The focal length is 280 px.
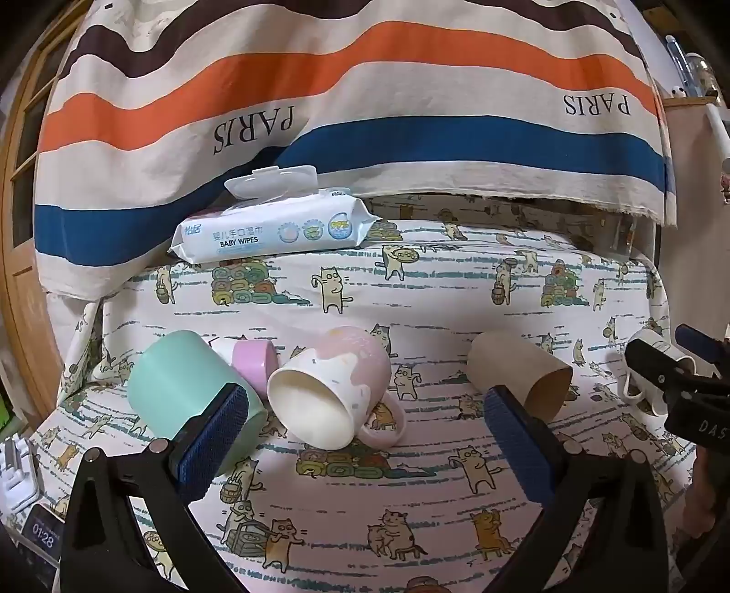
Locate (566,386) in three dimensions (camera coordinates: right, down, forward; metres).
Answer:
(0.197, 0.079, 0.212)

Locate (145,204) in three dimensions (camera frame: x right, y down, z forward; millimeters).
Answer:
(-216, -100, 202)

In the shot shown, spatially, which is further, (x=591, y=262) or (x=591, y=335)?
(x=591, y=335)

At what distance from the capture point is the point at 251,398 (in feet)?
0.640

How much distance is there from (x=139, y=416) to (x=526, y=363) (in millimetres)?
332

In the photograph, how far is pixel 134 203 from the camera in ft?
0.644

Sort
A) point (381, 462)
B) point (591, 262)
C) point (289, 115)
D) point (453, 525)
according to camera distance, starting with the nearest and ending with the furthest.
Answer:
point (453, 525) < point (381, 462) < point (289, 115) < point (591, 262)

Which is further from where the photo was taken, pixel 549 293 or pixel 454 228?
pixel 454 228

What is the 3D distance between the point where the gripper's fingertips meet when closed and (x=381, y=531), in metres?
0.115

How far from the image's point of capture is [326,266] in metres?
0.280

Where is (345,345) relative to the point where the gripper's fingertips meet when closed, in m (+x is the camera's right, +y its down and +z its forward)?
(-0.015, -0.001, 0.099)

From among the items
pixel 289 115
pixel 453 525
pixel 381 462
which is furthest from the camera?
pixel 289 115

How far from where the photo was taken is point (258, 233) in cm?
25.0

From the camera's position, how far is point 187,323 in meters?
0.284

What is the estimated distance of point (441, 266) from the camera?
289 mm

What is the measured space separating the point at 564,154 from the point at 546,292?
214mm

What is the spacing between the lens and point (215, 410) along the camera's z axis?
83mm

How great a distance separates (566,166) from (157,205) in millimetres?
526

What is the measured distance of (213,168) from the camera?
0.242 meters

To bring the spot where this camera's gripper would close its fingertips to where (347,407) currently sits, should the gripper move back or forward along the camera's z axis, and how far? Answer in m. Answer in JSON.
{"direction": "forward", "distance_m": 0.056}

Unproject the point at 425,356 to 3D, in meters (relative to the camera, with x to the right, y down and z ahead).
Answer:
(0.072, 0.060, 0.318)

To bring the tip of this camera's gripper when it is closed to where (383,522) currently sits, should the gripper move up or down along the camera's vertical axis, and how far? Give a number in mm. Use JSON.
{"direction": "down", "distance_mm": 111}

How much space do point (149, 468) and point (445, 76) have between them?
42.5 cm

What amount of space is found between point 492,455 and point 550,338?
212mm

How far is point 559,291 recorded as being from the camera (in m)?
0.307

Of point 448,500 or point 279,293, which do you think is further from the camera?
point 279,293

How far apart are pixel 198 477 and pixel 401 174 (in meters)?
0.366
